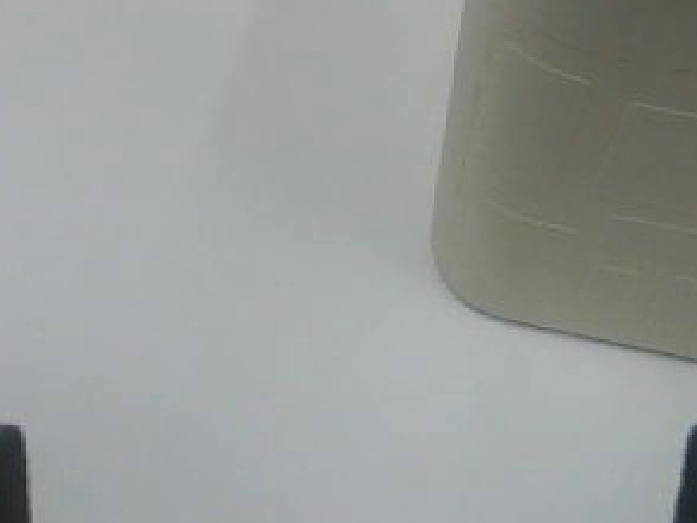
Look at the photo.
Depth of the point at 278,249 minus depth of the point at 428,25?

-8.0 centimeters.

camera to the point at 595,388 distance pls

43.5 centimeters.

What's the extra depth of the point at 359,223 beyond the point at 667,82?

16.0 centimeters.

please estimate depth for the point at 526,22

31.0 centimeters.

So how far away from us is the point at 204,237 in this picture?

45.8 centimeters.

